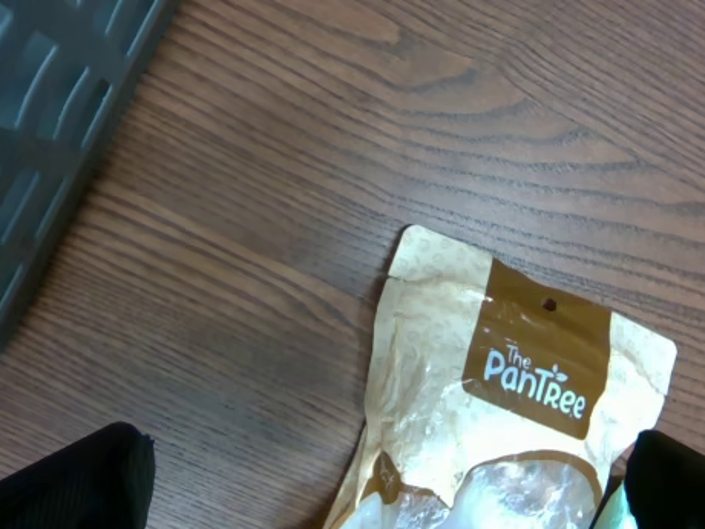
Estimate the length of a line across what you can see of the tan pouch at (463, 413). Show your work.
Real size: about 12.4 cm
Edges: (369, 388), (618, 454)
Apparent size = sqrt((618 - 369)^2 + (454 - 388)^2) = 258 px
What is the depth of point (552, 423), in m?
0.219
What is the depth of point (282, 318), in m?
0.234
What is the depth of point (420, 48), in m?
0.230
